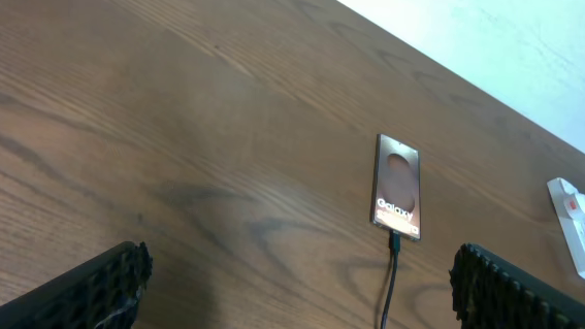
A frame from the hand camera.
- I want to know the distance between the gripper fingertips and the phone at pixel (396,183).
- about 42.8 cm
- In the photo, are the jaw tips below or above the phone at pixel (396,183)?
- below
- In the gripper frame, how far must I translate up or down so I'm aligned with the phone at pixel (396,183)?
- down by 20.0 cm
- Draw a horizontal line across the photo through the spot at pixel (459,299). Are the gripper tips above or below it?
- above
